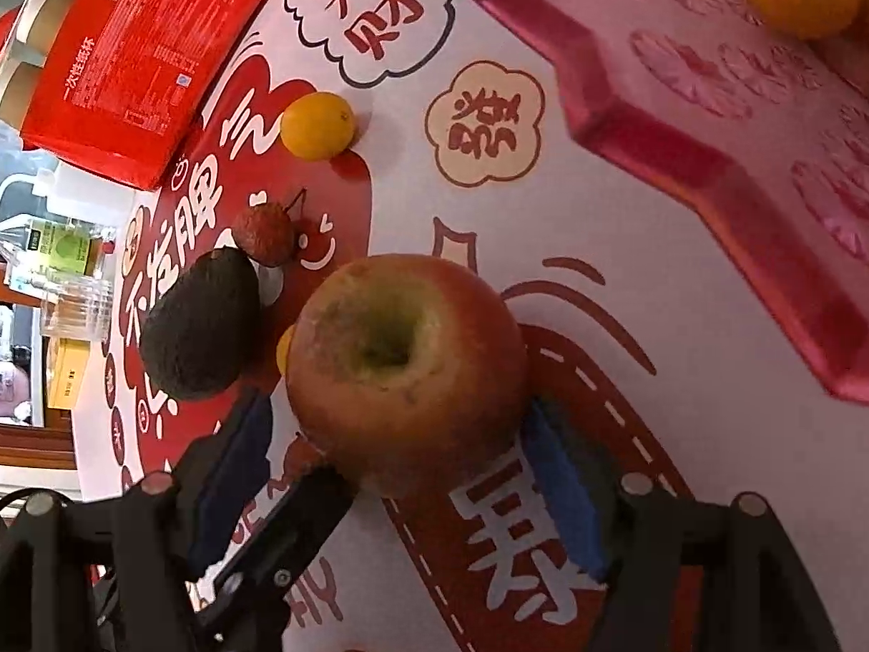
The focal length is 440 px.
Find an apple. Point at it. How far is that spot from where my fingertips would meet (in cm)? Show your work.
Where the fingertips would meet: pixel (398, 400), depth ≈ 12.9 cm
Apple: pixel (407, 366), depth ≈ 9.6 cm
Forward = object depth - fingertip depth = 9.6 - 12.9 = -3.3 cm
Right of the fingertips ≈ 0.2 cm
Down from the fingertips ≈ -1.7 cm
Total distance = sqrt(forward^2 + right^2 + down^2) = sqrt((-3.3)^2 + 0.2^2 + (-1.7)^2) = 3.7 cm
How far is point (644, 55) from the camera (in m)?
0.063
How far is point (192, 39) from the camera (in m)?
0.294
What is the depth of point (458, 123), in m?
0.158
